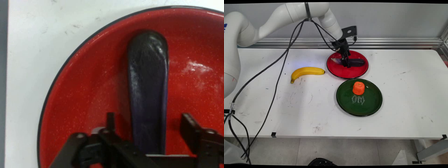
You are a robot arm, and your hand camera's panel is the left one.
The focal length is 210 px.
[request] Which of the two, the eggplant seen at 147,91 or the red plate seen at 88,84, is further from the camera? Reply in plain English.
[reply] The red plate is further.
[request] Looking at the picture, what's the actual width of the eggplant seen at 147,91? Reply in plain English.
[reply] Around 3.4cm, I'd say.
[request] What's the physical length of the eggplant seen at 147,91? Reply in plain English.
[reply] I'd put the eggplant seen at 147,91 at 11.3cm.
